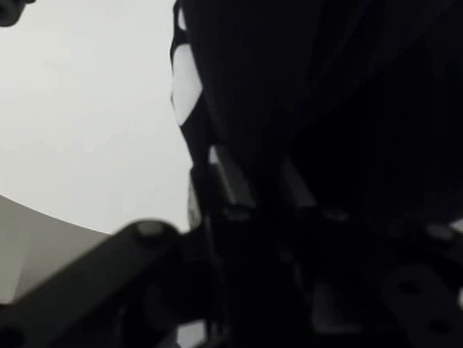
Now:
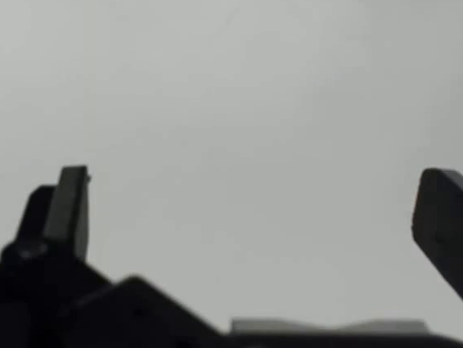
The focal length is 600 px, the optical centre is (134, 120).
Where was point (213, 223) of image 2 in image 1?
hidden
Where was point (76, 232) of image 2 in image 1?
on the gripper
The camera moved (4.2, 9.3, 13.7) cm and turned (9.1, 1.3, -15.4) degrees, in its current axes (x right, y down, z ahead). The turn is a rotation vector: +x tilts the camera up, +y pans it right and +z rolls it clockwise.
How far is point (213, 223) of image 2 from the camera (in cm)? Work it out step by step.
Match in image 1: hidden, so can't triangulate
Estimated depth ≈ 59.4 cm
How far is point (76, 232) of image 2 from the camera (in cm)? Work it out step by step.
Match in image 1: it moves with the camera, so can't triangulate
Estimated depth ≈ 12.9 cm
